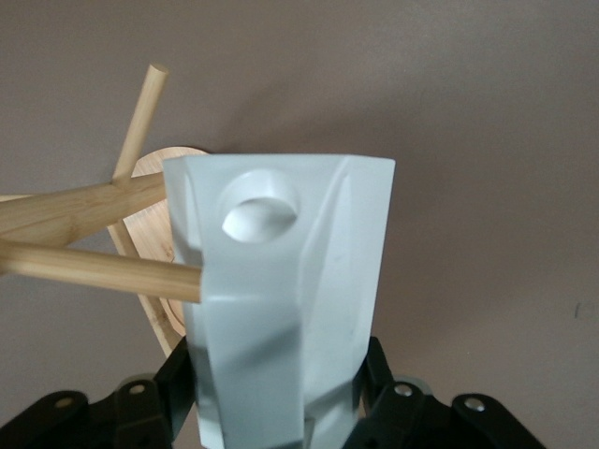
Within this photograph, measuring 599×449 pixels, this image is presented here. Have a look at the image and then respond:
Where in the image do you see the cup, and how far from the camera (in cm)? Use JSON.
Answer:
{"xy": [285, 299], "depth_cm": 9.2}

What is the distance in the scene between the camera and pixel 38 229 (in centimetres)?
13.5

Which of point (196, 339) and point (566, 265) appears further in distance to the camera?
point (566, 265)

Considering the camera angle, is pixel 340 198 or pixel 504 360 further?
pixel 504 360

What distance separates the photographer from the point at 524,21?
36.5 cm

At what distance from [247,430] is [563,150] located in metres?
0.444

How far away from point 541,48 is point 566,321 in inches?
12.55

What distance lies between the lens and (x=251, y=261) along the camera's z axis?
0.097m

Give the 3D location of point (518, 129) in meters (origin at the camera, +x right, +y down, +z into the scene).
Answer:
(0.232, -0.106, 0.387)

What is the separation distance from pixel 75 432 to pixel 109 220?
0.396 ft

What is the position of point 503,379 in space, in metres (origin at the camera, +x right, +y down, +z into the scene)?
(0.250, 0.188, 0.449)

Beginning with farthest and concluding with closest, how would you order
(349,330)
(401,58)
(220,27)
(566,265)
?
(566,265), (401,58), (220,27), (349,330)

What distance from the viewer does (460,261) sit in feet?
1.344

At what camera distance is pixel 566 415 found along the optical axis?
472 millimetres

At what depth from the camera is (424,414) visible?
104 mm

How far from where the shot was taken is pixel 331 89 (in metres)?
0.357

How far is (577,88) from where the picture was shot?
385 mm

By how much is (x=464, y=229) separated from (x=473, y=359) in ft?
0.540
